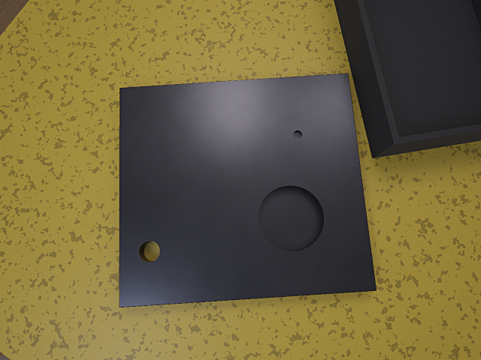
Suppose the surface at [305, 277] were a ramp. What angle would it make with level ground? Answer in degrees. 0 deg
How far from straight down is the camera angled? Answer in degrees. 10 deg
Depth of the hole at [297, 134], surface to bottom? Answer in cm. 0.4 centimetres
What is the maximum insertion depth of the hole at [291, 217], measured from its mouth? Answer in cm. 1.1 centimetres
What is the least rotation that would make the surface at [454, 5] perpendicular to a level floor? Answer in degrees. 90 deg
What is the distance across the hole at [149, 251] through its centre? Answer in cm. 1.6 centimetres
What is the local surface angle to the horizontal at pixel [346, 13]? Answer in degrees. 90 deg
